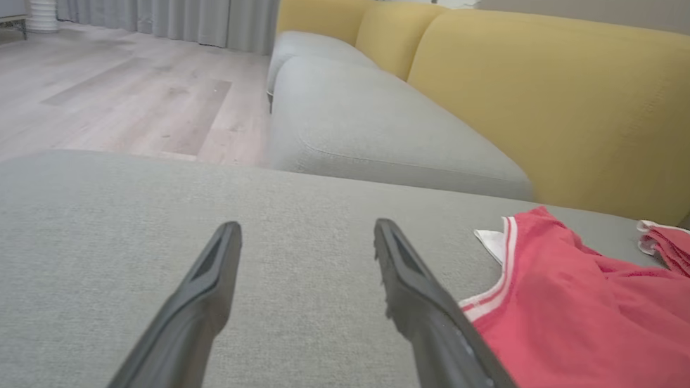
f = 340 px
(1) Tell me how far into the scene the surface at (x=624, y=124) sits, measured from the camera. I need it in millimetres.
Solution: about 703 mm
(2) Tell me how far into the scene the surface at (x=182, y=153) sits, measured from the camera. I need it in millimetres.
Solution: about 1223 mm
(3) Tell me how far into the scene the surface at (x=577, y=217) sits, measured from the camera. I need it in millimetres.
Solution: about 568 mm
(4) Tell me how far into the scene the surface at (x=119, y=298) sits, measured from the camera. I need it in millimetres.
Solution: about 218 mm
(5) Tell me how far into the scene the surface at (x=196, y=138) sits, measured from the camera. I need it in millimetres.
Solution: about 1375 mm
(6) Tell me how far into the scene the surface at (x=201, y=279) sits, measured from the camera. I need it in millimetres.
Solution: about 77 mm
(7) the camera and the surface at (x=401, y=146) less than 560 mm apart?
Solution: no
(8) What is the Euclidean distance between the surface at (x=401, y=146) and the surface at (x=196, y=138), in millimetres?
Solution: about 981 mm
